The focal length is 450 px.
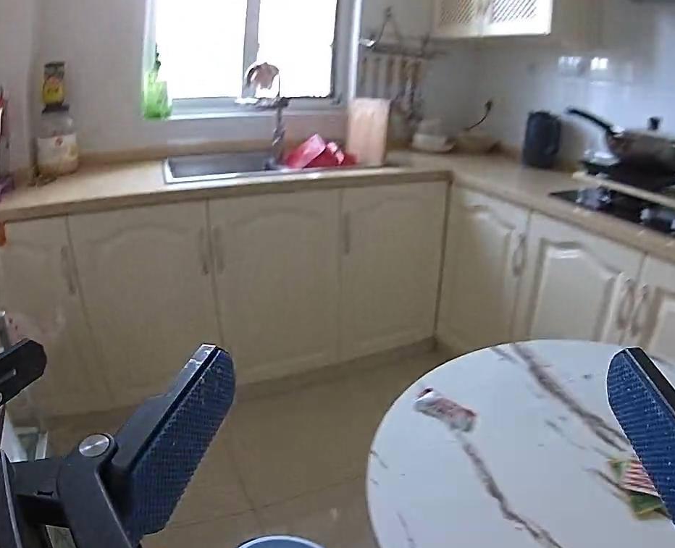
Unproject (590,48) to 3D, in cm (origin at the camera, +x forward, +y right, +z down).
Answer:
(147.9, 103.9, -94.2)

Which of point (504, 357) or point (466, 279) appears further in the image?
point (466, 279)

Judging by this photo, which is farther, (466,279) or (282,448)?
(466,279)

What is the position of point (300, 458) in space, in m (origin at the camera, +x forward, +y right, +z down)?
(1.396, -0.141, 0.610)

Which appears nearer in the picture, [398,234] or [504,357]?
[504,357]

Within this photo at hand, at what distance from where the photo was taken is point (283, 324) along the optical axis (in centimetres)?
158.9

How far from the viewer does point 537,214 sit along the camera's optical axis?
4.205ft

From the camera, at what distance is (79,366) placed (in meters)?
1.31

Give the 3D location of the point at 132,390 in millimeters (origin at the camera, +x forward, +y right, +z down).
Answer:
(1429, -730, 419)

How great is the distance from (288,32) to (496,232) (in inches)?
52.88

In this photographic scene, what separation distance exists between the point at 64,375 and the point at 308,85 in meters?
1.65

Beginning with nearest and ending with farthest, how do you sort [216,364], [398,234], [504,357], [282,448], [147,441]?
[147,441] < [216,364] < [504,357] < [282,448] < [398,234]

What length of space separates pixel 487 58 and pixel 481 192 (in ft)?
3.59

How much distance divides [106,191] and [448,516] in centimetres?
125.7

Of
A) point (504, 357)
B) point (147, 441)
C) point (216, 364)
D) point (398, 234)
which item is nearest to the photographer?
point (147, 441)

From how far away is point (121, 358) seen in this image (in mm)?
1370

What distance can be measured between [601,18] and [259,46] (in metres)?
1.55

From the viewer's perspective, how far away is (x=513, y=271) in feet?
4.68

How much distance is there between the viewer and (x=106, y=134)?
161.0cm

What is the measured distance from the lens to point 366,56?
6.367 feet

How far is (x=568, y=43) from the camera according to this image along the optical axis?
4.798 feet

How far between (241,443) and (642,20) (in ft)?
7.22

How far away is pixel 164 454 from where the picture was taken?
85mm
